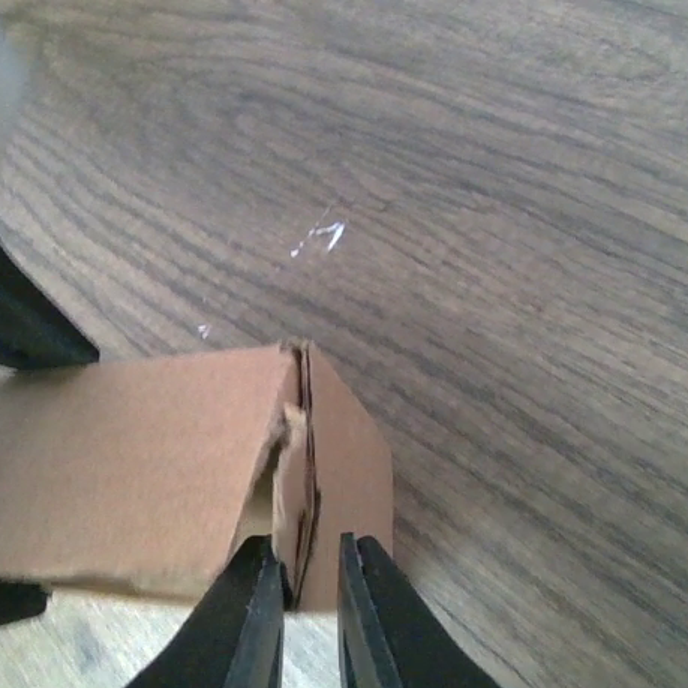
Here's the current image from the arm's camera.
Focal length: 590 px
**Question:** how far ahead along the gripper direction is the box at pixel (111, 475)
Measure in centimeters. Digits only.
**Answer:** 0.9

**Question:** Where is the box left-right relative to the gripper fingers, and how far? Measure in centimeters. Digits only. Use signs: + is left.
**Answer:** +3.3

